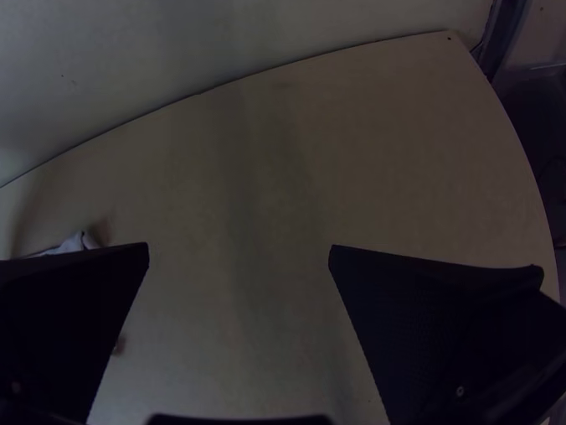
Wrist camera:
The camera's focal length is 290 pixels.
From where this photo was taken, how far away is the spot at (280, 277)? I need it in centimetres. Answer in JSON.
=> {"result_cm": 33}
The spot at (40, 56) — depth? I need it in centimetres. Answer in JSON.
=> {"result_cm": 26}
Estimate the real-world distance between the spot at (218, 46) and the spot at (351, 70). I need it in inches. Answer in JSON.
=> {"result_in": 8}
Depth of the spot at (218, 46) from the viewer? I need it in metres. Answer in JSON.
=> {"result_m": 0.35}
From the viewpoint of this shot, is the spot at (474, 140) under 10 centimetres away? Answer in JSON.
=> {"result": false}
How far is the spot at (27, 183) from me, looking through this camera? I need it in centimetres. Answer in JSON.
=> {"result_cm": 48}
